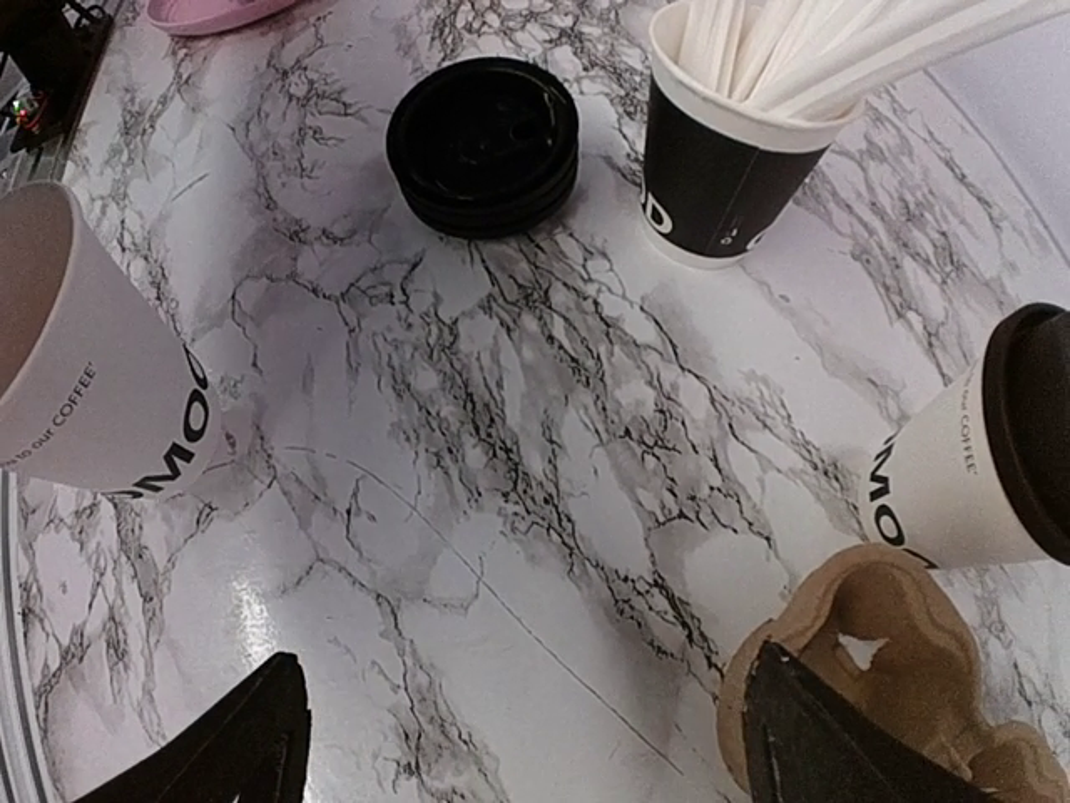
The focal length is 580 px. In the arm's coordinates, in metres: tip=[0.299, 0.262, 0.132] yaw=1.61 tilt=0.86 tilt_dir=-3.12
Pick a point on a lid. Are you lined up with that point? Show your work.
Lid: at (485, 134)
Where the gripper would land if lowered straight down: (520, 659)
Error right in the picture ≈ -0.015 m
Error up in the picture ≈ 0.232 m
Picture right, in the arm's axes = (cos(yaw), sin(yaw)) = (cos(1.61), sin(1.61)) = (-0.039, 0.999)
Picture up, in the arm's axes = (-sin(yaw), cos(yaw)) = (-0.999, -0.039)
Move = error right · picture right + error up · picture up = -0.015 · (-0.039, 0.999) + 0.232 · (-0.999, -0.039) = (-0.231, -0.024) m
Target = tip + move = (0.299, 0.262) + (-0.231, -0.024) = (0.068, 0.238) m
Length of the move = √((-0.231)² + (-0.024)²) = 0.232 m
Lined up (within 0.02 m)? 0.232 ≥ 0.02, so no
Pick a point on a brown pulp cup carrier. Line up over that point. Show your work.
Brown pulp cup carrier: at (875, 594)
Where the gripper would land if lowered straight down: (520, 659)
Error right in the picture ≈ 0.134 m
Error up in the picture ≈ 0.013 m
Picture right, in the arm's axes = (cos(yaw), sin(yaw)) = (cos(1.61), sin(1.61)) = (-0.039, 0.999)
Picture up, in the arm's axes = (-sin(yaw), cos(yaw)) = (-0.999, -0.039)
Move = error right · picture right + error up · picture up = 0.134 · (-0.039, 0.999) + 0.013 · (-0.999, -0.039) = (-0.018, 0.133) m
Target = tip + move = (0.299, 0.262) + (-0.018, 0.133) = (0.281, 0.395) m
Length of the move = √((-0.018)² + 0.133²) = 0.134 m
Already lined up (within 0.02 m)? 0.134 ≥ 0.02, so no
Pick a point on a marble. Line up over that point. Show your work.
Marble: at (529, 469)
Where the gripper would land if lowered straight down: (520, 659)
Error right in the picture ≈ 0.004 m
Error up in the picture ≈ 0.077 m
Picture right, in the arm's axes = (cos(yaw), sin(yaw)) = (cos(1.61), sin(1.61)) = (-0.039, 0.999)
Picture up, in the arm's axes = (-sin(yaw), cos(yaw)) = (-0.999, -0.039)
Move = error right · picture right + error up · picture up = 0.004 · (-0.039, 0.999) + 0.077 · (-0.999, -0.039) = (-0.077, 0.001) m
Target = tip + move = (0.299, 0.262) + (-0.077, 0.001) = (0.222, 0.263) m
Length of the move = √((-0.077)² + 0.001²) = 0.077 m
Already lined up (within 0.02 m)? 0.077 ≥ 0.02, so no
